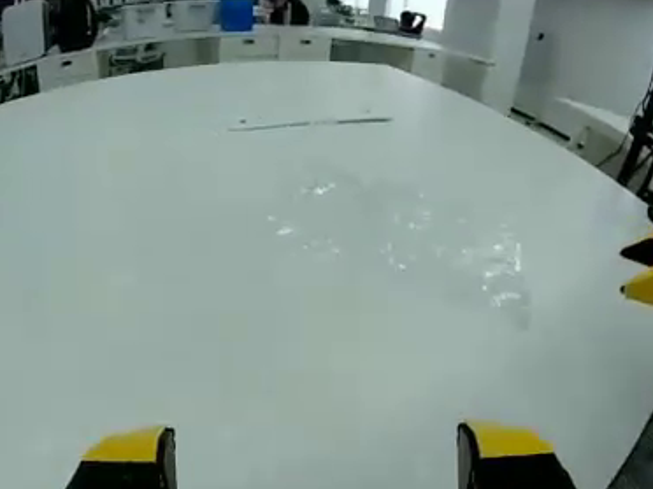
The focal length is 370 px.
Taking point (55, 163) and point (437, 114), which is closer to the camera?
point (55, 163)

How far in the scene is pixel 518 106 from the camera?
12.475 feet

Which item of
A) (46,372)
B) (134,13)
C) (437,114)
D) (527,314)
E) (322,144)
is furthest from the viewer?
(134,13)

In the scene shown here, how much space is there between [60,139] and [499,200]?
703mm

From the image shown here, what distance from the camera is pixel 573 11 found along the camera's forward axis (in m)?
2.745

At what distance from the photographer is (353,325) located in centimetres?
25.4

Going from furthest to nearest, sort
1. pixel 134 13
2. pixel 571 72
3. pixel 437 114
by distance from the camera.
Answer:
1. pixel 571 72
2. pixel 134 13
3. pixel 437 114

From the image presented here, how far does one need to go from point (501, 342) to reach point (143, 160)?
454mm

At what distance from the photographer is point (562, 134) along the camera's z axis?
338.8cm

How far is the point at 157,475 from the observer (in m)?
0.070

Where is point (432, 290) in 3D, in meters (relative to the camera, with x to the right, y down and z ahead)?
(0.087, 0.037, 0.293)

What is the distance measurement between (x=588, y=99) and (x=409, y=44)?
2181 millimetres

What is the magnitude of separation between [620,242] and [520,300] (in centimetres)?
29.0

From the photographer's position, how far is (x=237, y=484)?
5.99 inches

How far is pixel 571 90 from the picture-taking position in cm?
314.1

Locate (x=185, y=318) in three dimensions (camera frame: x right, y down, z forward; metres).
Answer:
(-0.097, 0.050, 0.239)

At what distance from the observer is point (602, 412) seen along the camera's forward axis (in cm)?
19.8

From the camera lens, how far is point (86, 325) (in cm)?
21.9

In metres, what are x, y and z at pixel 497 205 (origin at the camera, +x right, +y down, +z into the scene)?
(0.216, -0.051, 0.431)

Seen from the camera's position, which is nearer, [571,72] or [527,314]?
[527,314]

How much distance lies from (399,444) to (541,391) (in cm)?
11.8

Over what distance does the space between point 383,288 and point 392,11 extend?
572.3 cm
